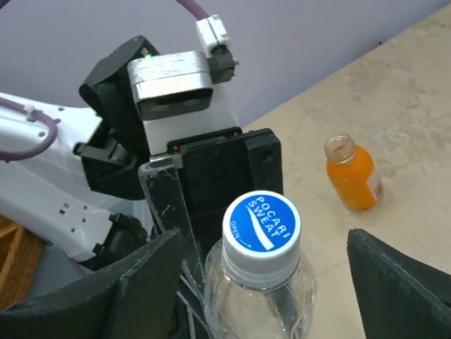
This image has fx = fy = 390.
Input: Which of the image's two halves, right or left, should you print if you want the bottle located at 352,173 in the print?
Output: Right
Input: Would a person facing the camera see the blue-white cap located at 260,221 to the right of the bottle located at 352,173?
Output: Yes
